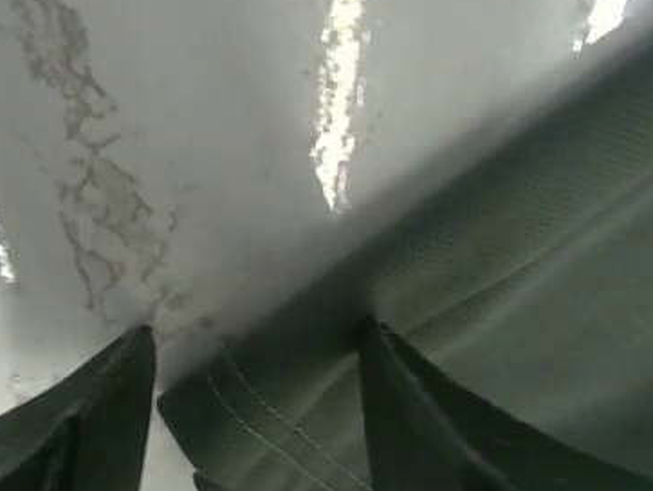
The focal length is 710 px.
The spot at (430,481) appears at a camera distance of 0.088 m.
Weighing the spot at (186,333) against the spot at (437,372) for camera distance, the nearer is the spot at (437,372).
In the comparison between the spot at (619,109) and the spot at (69,53), the closer to the camera is the spot at (69,53).
The estimated depth of the spot at (89,35) from the camera is 0.113 m.
Seen from the camera, the spot at (242,112) lies at a depth of 0.127 m.
Between the spot at (430,481) and the spot at (437,372), the distance is 0.030 m.
Measured point to point, the spot at (619,109) and the spot at (242,112) are 0.074 m apart.
